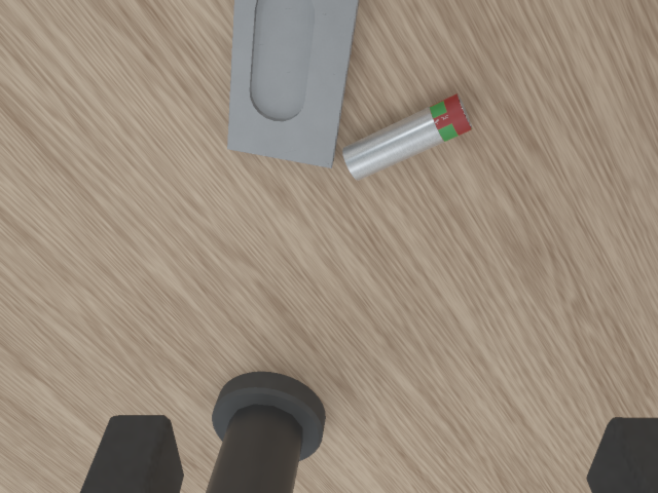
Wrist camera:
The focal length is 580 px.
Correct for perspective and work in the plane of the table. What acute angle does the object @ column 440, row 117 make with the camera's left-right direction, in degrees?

29

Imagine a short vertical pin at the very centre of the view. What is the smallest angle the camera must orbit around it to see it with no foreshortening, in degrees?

57

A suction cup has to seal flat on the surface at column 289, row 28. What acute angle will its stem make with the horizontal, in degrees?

90

